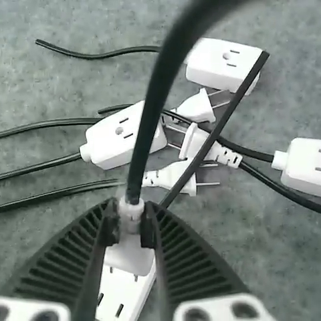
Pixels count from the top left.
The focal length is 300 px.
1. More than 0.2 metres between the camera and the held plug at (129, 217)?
no
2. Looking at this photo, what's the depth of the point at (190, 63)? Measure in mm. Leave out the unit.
202
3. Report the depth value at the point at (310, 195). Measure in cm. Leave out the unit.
18.6
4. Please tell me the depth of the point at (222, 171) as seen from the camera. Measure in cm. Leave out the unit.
19.8
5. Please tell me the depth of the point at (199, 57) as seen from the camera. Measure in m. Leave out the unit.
0.202
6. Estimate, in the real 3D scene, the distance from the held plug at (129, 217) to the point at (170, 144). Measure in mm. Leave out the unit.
88
